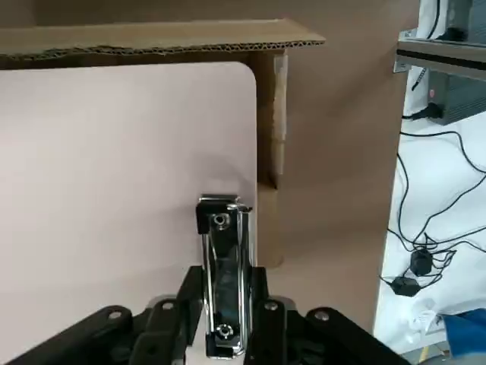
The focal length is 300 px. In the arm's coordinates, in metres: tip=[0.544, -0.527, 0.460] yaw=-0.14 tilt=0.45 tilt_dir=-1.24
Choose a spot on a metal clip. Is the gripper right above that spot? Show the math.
Metal clip: pixel (222, 222)
Going straight down, the gripper lands at: (228, 282)
Gap right in the picture ≈ 0.000 m
Gap up in the picture ≈ 0.029 m
Picture right, in the arm's axes = (cos(yaw), sin(yaw)) = (cos(-0.14), sin(-0.14)) = (0.990, -0.140)
Picture up, in the arm's axes = (-sin(yaw), cos(yaw)) = (0.140, 0.990)
Move = gap right · picture right + gap up · picture up = 0.000 · (0.990, -0.140) + 0.029 · (0.140, 0.990) = (0.004, 0.029) m
New position = tip + move = (0.544, -0.527) + (0.004, 0.029) = (0.548, -0.498) m
Length of the move = √(0.004² + 0.029²) = 0.029 m
Lined up (within 0.02 m)? 0.029 ≥ 0.02, so no
